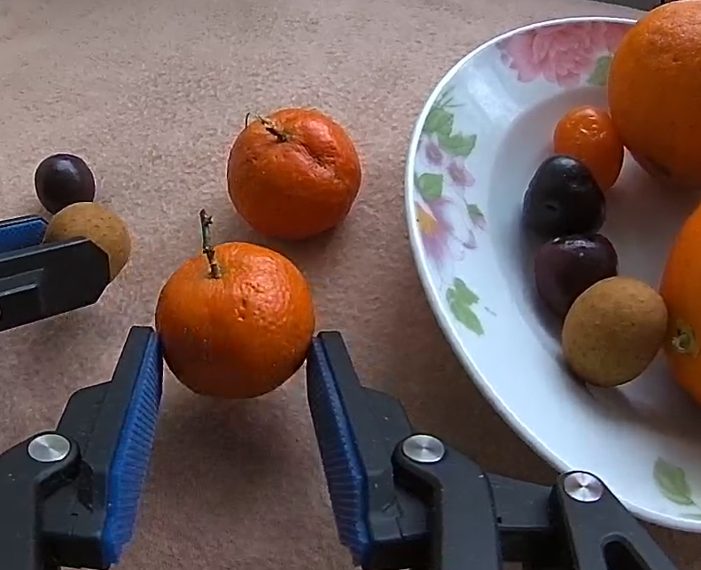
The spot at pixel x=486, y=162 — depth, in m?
0.160
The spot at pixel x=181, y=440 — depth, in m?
0.136
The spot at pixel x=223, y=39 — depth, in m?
0.243
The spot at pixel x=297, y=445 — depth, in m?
0.135
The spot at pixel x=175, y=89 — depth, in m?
0.223
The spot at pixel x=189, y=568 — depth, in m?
0.116
